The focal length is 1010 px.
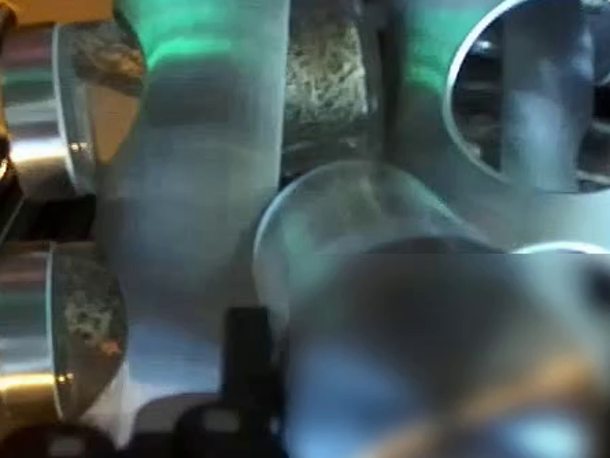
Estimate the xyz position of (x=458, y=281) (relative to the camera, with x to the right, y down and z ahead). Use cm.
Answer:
(2.1, 0.7, 14.2)

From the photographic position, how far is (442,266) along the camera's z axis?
142mm

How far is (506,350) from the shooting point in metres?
0.139

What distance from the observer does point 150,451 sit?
12.5cm

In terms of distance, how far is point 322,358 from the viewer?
0.139 metres

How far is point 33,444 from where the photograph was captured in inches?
4.49

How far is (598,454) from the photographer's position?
0.452 ft

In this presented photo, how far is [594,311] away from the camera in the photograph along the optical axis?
5.69 inches

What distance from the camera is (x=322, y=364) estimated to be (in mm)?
139

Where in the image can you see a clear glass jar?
(350, 198)

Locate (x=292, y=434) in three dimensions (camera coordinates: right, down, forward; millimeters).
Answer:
(-2, 28, 139)
